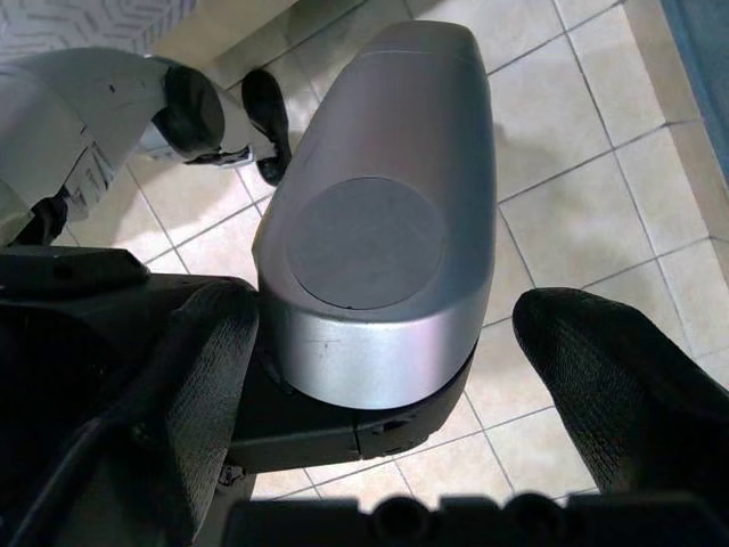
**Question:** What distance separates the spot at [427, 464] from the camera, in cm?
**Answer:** ~83 centimetres

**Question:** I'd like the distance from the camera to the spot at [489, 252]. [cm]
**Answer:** ~13 centimetres

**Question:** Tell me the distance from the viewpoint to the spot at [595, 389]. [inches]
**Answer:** ~3 inches

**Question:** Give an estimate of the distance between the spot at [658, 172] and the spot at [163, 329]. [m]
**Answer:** ~0.71 metres

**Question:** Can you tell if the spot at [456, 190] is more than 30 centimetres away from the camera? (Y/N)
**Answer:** N

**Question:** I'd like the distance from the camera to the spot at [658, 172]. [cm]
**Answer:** ~62 centimetres

